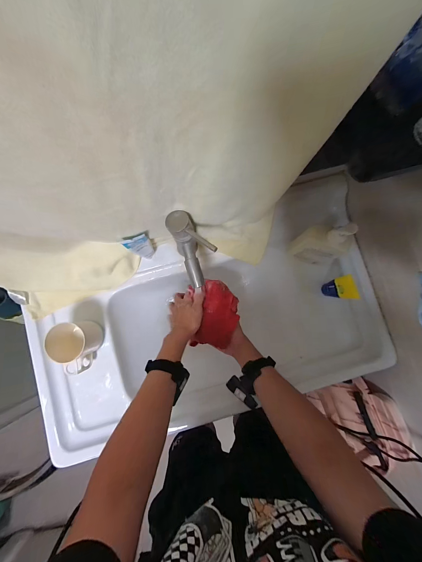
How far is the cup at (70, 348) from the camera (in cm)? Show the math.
Endpoints: (44, 343), (103, 343)
True span ≈ 13.1 cm
Span in pixels = 103 − 44 = 59 px
Focal length ≈ 240 px
Depth = focal length × true span ÷ span in pixels = 240 × 13.1 ÷ 59 = 53.3 cm
